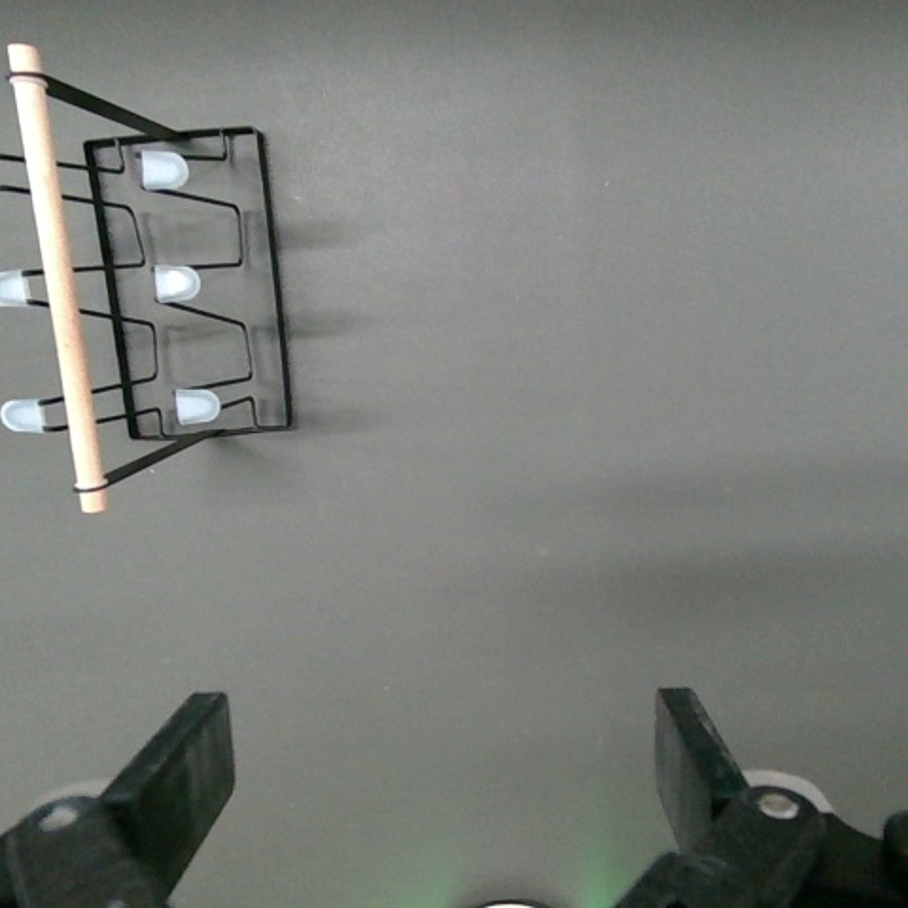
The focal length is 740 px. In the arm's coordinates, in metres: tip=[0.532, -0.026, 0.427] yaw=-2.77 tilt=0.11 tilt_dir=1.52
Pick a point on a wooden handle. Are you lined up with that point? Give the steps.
Wooden handle: at (25, 57)
Spot straight below the gripper: (503, 438)
Offset right in the image: about -0.237 m
Offset up in the image: about 0.230 m
Image right, in the arm's axes = (cos(yaw), sin(yaw)) = (cos(-2.77), sin(-2.77)) = (-0.932, -0.363)
Image up, in the arm's axes = (-sin(yaw), cos(yaw)) = (0.363, -0.932)
Move = offset right * image right + offset up * image up = -0.237 * (-0.932, -0.363) + 0.230 * (0.363, -0.932) = (0.304, -0.128) m
Target = tip + move = (0.532, -0.026) + (0.304, -0.128) = (0.836, -0.154) m
Length of the move = sqrt(0.304^2 + (-0.128)^2) = 0.330 m
Lined up (within 0.02 m)? 0.330 >= 0.02, so no
